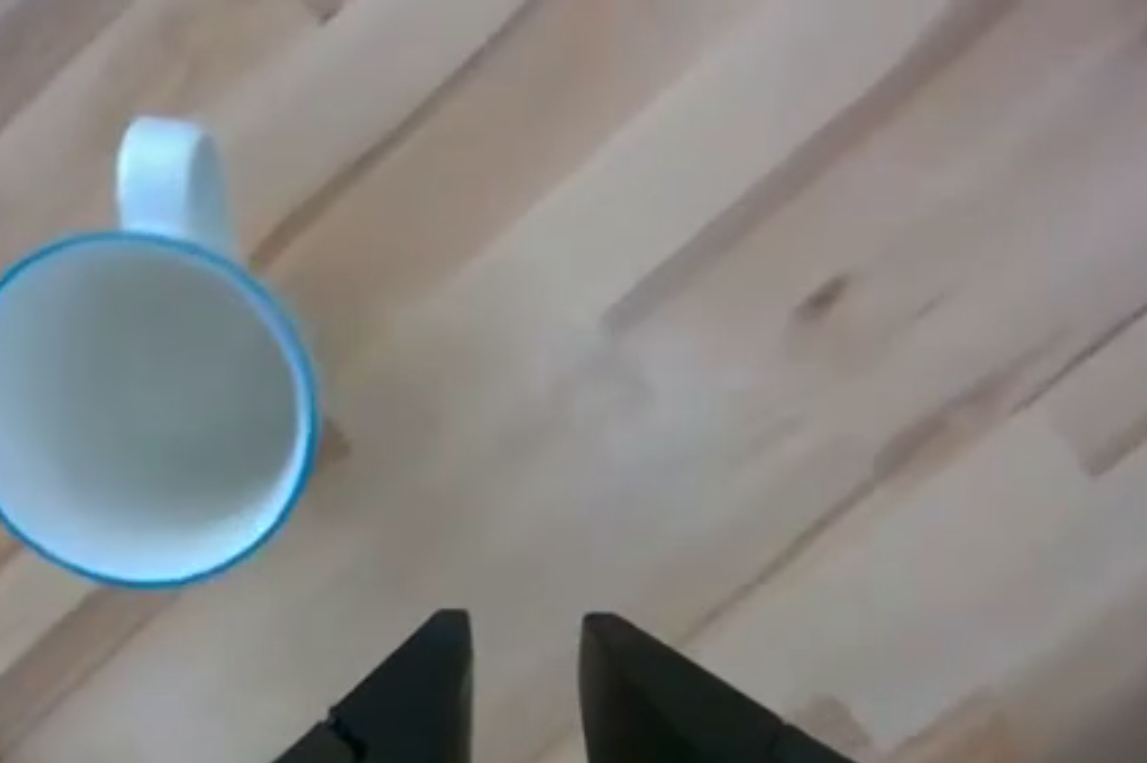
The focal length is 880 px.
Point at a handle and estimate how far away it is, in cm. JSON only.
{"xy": [166, 158], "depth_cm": 20.7}
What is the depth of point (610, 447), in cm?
32.6
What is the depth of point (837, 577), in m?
0.34
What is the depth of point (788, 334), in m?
0.32
